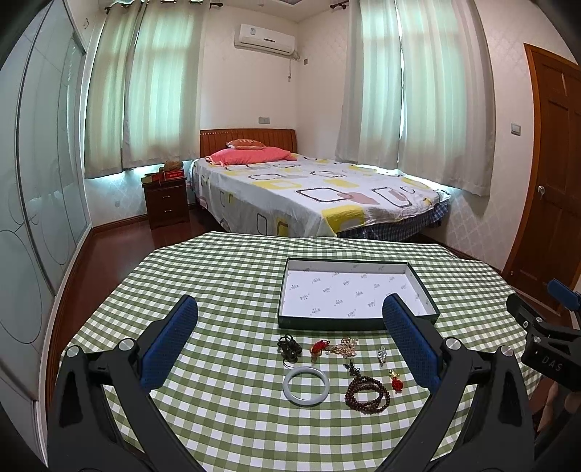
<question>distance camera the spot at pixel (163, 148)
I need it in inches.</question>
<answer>around 79.8in</answer>
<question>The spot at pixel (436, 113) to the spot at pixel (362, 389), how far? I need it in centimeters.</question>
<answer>around 197.1cm</answer>
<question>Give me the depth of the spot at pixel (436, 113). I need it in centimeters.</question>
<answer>around 135.4cm</answer>
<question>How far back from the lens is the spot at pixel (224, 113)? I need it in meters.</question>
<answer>around 2.384m</answer>
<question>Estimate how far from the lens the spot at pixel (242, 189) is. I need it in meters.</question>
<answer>around 1.277m</answer>
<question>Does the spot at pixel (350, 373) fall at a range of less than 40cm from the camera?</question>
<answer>yes</answer>
